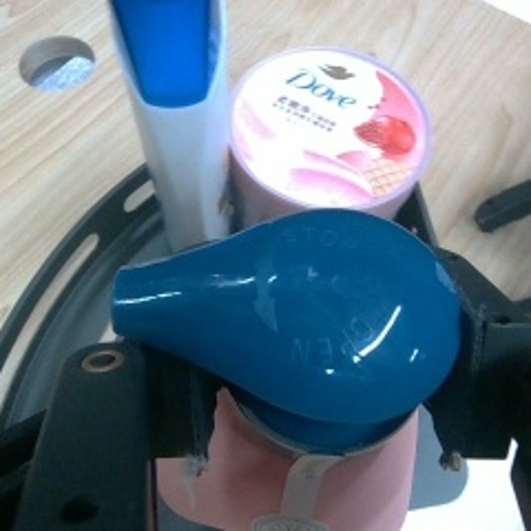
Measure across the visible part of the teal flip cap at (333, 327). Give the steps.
Real size ≈ 4.5 cm
Endpoints: (204, 244), (432, 391)
Size in the image = sqrt((432 - 204)^2 + (391 - 244)^2) = 271 px
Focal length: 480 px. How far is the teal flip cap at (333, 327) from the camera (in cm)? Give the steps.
Depth = focal length * real size / size in the image = 480 * 4.5 / 271 = 8.0 cm
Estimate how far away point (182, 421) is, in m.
0.082
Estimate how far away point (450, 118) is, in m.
0.321
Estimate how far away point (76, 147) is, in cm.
29.6
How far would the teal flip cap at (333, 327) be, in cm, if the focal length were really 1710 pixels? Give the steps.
Depth = focal length * real size / size in the image = 1710 * 4.5 / 271 = 28.4 cm
